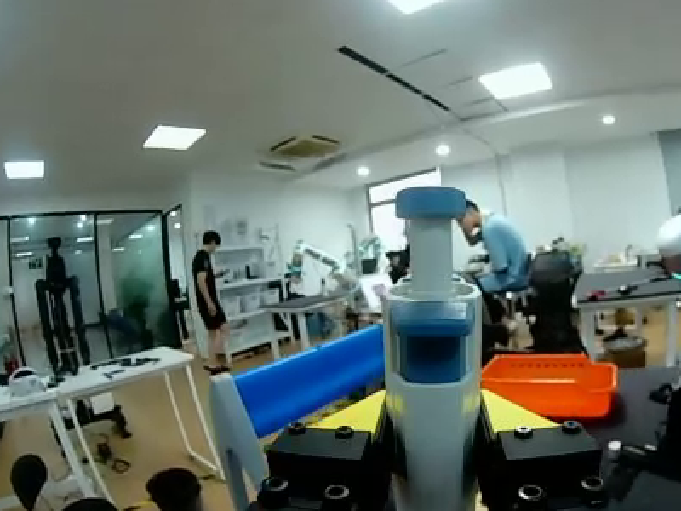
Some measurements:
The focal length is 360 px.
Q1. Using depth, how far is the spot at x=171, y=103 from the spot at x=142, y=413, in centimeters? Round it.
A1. They're about 273 centimetres apart.

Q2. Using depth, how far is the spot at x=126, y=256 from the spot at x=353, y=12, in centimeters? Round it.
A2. They're about 497 centimetres apart.

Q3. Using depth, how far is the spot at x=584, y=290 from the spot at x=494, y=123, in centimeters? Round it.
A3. They're about 271 centimetres apart.

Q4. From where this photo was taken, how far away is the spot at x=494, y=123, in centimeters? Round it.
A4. I'd estimate 380 centimetres.

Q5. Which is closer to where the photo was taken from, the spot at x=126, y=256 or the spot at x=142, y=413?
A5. Going with the spot at x=142, y=413.

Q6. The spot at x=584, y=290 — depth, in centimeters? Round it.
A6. It's 181 centimetres away.

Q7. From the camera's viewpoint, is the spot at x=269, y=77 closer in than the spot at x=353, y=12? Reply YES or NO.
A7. NO.

